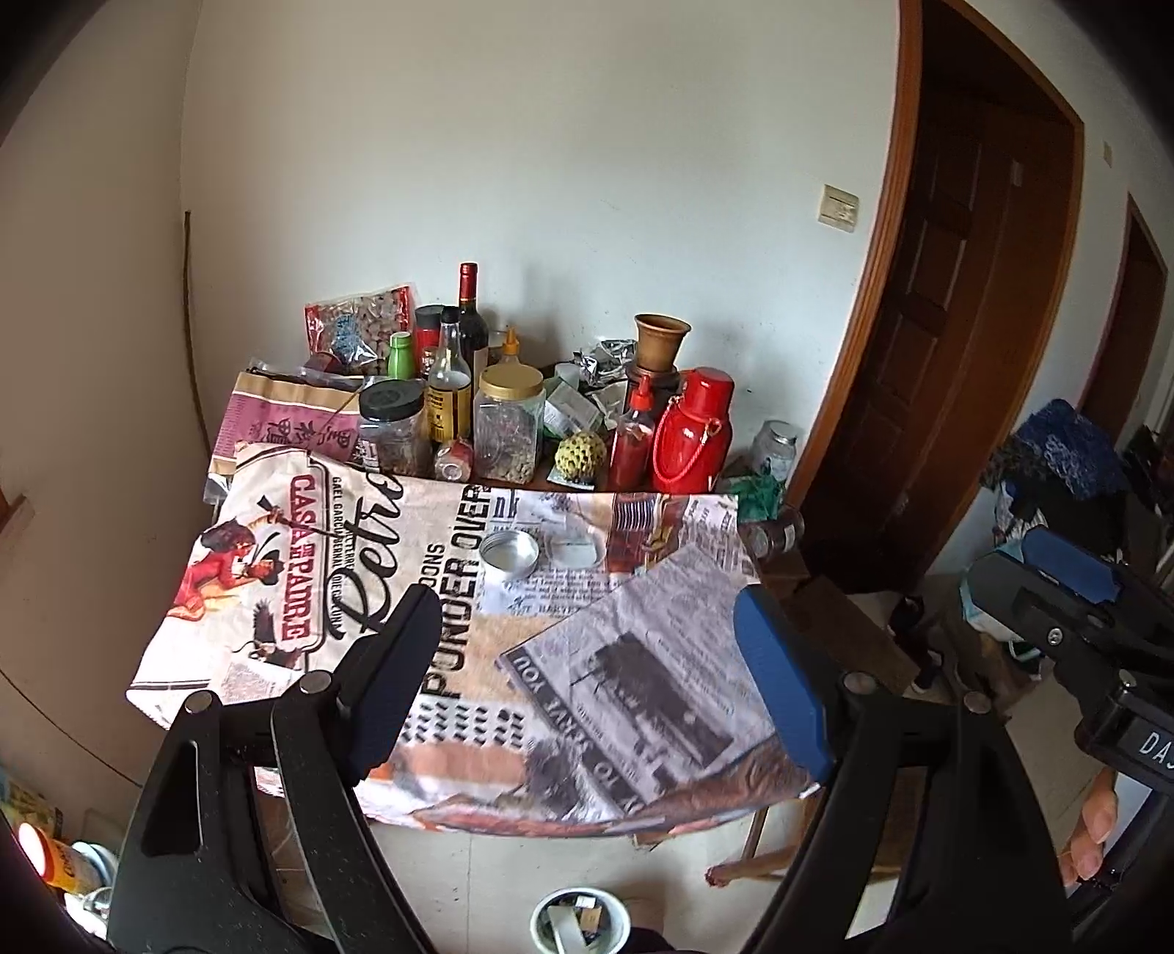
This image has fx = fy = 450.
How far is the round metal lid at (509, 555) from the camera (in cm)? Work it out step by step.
Real size ≈ 7.3 cm
Endpoints: (482, 563), (539, 547)
Size in pixels = √((539 - 482)² + (563 - 547)²) = 59 px
Distance from the camera = focal length · real size / size in pixels = 450 · 7.3 / 59 = 55.7 cm
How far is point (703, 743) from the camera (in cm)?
36.5
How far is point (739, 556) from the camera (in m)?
0.585
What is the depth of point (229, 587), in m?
0.416
